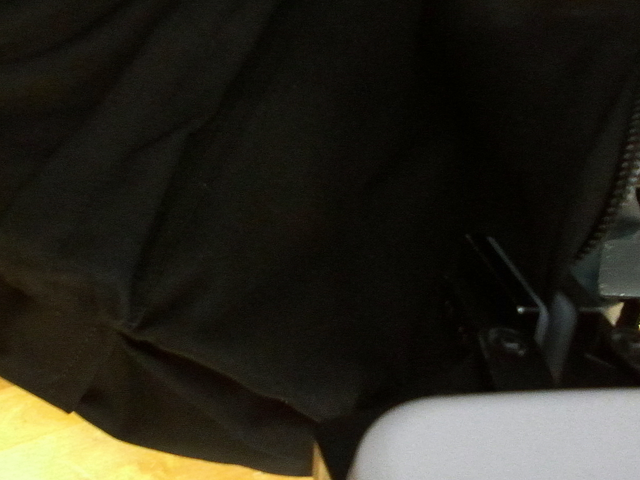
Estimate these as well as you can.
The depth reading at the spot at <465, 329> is 13 cm.
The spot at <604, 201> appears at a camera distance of 14 cm.
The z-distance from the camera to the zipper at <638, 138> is 14 cm.
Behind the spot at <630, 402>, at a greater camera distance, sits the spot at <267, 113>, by 14 cm.
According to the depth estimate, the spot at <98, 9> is 23 cm from the camera.
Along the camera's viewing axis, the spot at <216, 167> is 21 cm out.
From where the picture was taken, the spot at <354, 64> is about 24 cm away.
